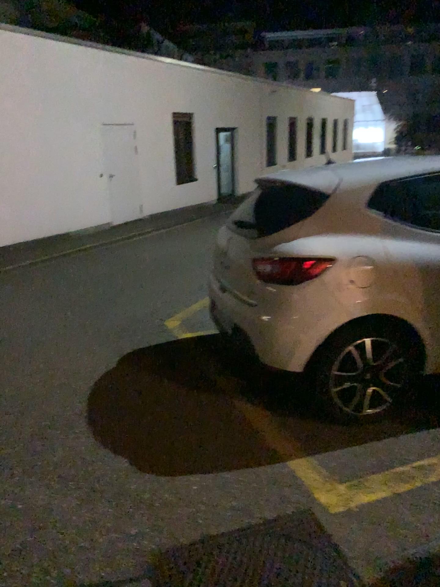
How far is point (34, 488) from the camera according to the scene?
2.28m

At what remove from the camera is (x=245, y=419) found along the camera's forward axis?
278cm

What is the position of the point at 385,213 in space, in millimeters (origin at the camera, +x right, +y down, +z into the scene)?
(865, -384, 2533)

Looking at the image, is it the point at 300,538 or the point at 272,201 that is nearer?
the point at 300,538

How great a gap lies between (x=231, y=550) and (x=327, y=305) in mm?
1191

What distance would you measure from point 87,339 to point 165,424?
1.60 metres

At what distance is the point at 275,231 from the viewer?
109 inches

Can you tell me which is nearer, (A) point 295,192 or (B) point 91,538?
(B) point 91,538

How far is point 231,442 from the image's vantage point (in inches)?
101

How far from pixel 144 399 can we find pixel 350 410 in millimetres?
1274

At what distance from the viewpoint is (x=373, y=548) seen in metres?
1.81

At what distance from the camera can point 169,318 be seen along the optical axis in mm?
4516

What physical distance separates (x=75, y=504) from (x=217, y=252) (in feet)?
6.38

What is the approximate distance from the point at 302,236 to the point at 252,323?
26.1 inches

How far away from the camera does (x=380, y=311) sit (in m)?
2.43

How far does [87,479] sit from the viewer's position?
232 centimetres

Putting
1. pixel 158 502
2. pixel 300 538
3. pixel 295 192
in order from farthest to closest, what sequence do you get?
pixel 295 192 > pixel 158 502 > pixel 300 538

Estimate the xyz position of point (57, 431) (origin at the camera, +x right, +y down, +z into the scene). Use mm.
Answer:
(-913, 813, 2744)

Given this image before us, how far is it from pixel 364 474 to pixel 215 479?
691 mm

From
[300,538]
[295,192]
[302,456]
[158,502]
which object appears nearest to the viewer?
[300,538]

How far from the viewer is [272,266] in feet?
8.77

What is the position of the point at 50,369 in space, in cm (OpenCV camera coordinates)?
(-123, 60, 356)
